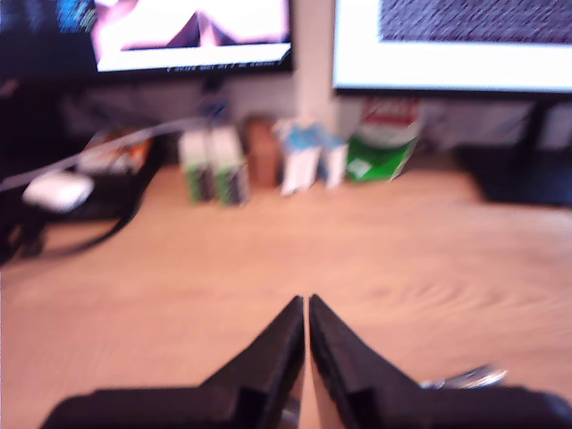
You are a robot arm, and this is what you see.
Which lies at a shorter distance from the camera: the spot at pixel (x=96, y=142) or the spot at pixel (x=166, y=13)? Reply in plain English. Of the two, the spot at pixel (x=96, y=142) and the spot at pixel (x=166, y=13), the one nearest the camera is the spot at pixel (x=166, y=13).
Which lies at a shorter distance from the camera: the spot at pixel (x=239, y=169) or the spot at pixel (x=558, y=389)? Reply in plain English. Of the two, the spot at pixel (x=239, y=169) and the spot at pixel (x=558, y=389), the one nearest the camera is the spot at pixel (x=558, y=389).
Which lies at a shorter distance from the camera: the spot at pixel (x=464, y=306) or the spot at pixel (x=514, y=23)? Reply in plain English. Of the two, the spot at pixel (x=464, y=306) and the spot at pixel (x=514, y=23), the one nearest the camera is the spot at pixel (x=464, y=306).
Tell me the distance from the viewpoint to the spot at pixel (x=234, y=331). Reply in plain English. From the lens, the spot at pixel (x=234, y=331) is about 29.5 centimeters away.
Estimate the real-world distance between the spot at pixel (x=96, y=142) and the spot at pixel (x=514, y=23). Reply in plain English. Measured in 3D, the distance from the spot at pixel (x=96, y=142) to the spot at pixel (x=514, y=23) is 49.6 centimeters.
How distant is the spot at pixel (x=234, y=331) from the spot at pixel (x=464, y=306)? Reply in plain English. The distance from the spot at pixel (x=464, y=306) to the spot at pixel (x=234, y=331) is 17.9 centimeters.
